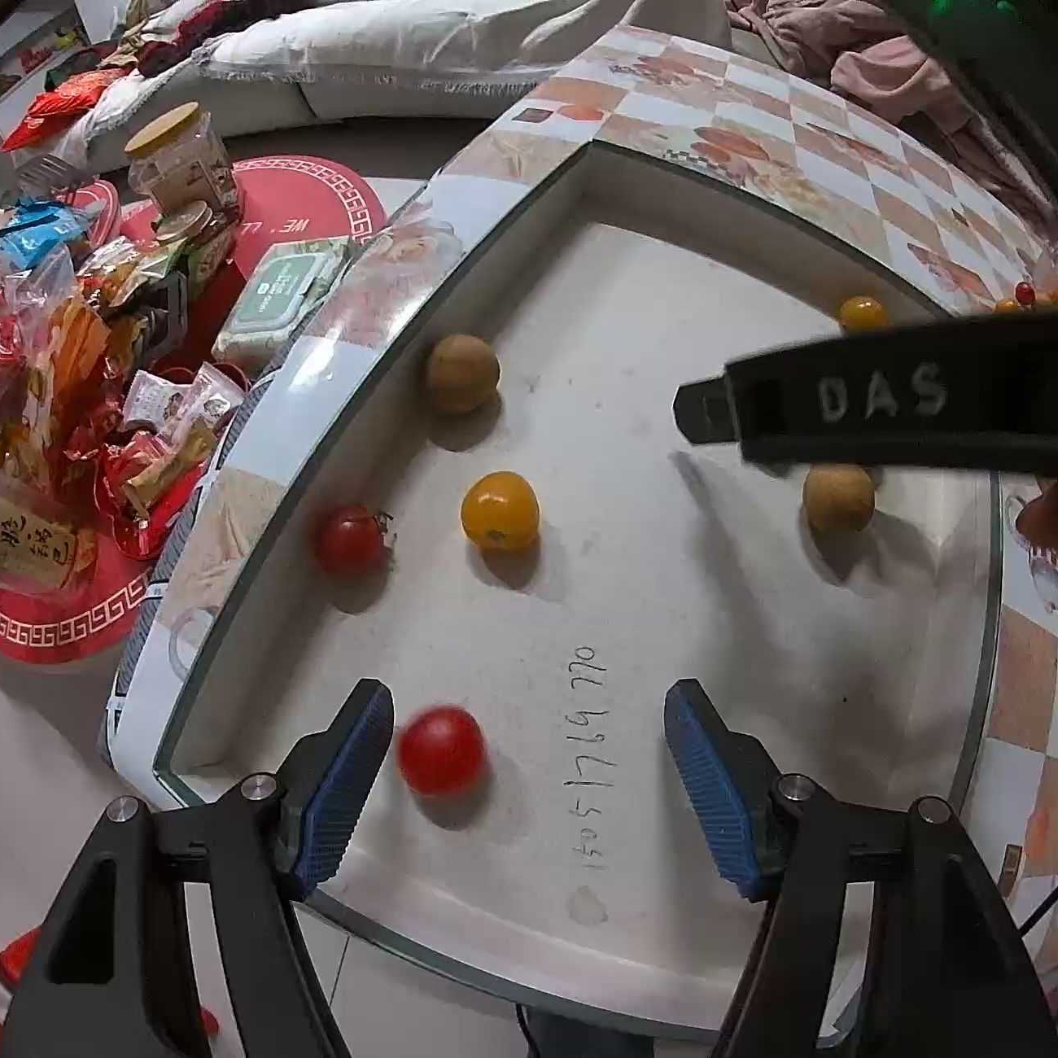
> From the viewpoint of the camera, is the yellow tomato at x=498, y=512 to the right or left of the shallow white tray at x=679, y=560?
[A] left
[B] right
A
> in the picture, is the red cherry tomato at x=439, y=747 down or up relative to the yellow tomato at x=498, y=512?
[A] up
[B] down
B
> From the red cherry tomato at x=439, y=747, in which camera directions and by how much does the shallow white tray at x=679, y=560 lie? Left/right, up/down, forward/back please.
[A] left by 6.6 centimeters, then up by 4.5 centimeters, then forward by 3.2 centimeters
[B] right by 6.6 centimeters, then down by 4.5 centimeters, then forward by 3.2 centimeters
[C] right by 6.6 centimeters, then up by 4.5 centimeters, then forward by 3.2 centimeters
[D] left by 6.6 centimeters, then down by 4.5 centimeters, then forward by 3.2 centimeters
C
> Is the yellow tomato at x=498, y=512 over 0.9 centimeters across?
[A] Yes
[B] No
A
